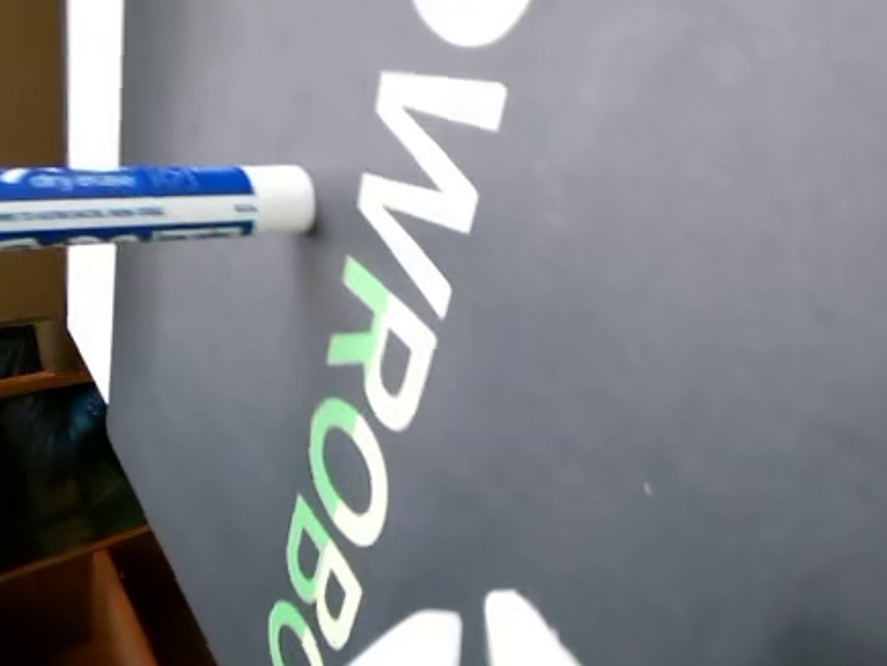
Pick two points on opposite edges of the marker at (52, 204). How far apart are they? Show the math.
Physical size ≈ 1.6 cm
Edges: (52, 168), (54, 243)
Size in pixels = sqrt((54 - 52)^2 + (243 - 168)^2) = 75 px
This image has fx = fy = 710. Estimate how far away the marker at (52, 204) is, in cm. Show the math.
Distance = focal length * physical size / size in pixels = 710 * 1.6 / 75 = 15.1 cm
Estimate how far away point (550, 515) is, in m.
0.14
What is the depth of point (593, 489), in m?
0.13
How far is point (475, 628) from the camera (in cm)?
15.8
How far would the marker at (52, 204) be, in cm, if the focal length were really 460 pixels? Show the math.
Distance = focal length * physical size / size in pixels = 460 * 1.6 / 75 = 9.8 cm
